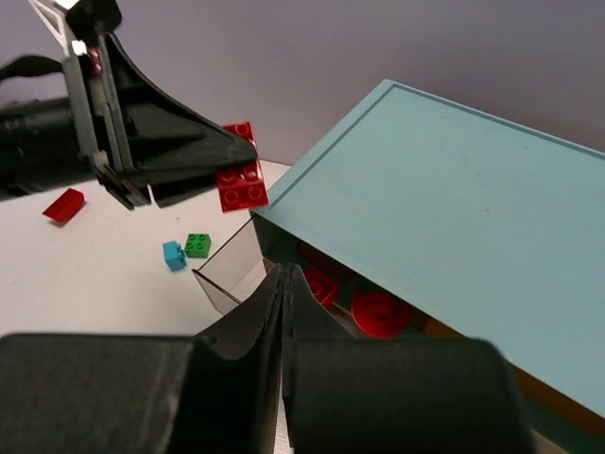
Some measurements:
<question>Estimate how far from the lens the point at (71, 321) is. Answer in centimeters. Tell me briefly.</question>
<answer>Roughly 51.7 cm.</answer>
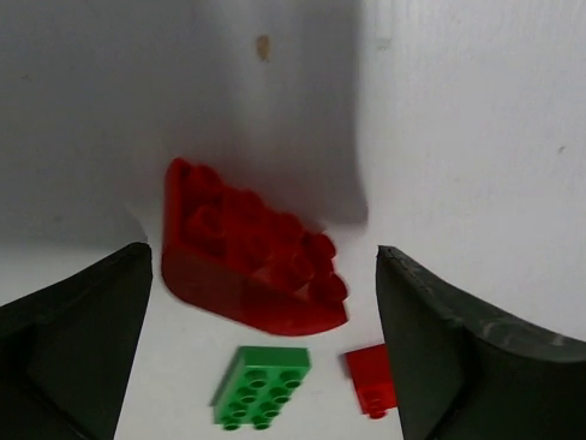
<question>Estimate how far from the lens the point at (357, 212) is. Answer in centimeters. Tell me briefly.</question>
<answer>Roughly 15.6 cm.</answer>
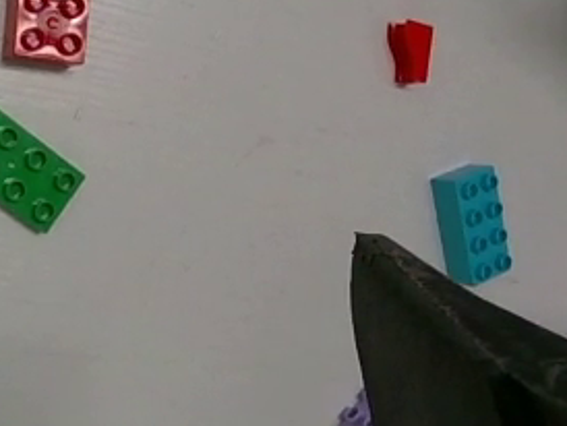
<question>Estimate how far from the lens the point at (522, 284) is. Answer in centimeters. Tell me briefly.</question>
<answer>Roughly 53.3 cm.</answer>
